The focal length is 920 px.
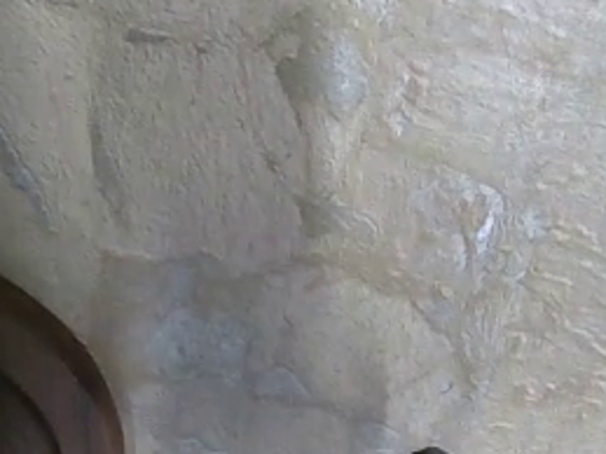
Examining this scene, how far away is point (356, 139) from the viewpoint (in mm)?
129

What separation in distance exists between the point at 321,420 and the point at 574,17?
0.240ft

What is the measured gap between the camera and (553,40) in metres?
0.125

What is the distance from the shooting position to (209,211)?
0.131 m

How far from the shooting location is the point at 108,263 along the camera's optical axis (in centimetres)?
13.3

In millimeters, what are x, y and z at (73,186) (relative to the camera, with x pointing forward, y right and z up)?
(126, -32, 6)

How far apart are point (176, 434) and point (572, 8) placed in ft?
0.287

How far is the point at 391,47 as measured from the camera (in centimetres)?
12.2

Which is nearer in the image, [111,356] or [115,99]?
[115,99]

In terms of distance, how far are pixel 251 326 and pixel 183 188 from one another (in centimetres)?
2.7

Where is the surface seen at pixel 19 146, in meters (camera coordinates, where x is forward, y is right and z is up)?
(0.121, -0.038, 0.011)

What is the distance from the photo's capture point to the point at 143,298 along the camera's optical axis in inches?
5.40

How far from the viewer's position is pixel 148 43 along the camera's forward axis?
0.117 metres

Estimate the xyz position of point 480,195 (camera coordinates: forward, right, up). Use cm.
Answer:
(13.6, 2.5, 0.4)

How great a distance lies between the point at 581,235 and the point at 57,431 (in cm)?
8.6

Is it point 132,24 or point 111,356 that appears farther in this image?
point 111,356

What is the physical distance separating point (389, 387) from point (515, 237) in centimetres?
3.3

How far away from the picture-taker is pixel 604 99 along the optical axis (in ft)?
0.430

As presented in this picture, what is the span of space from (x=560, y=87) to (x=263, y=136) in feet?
0.130

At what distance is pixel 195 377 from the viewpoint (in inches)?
5.78
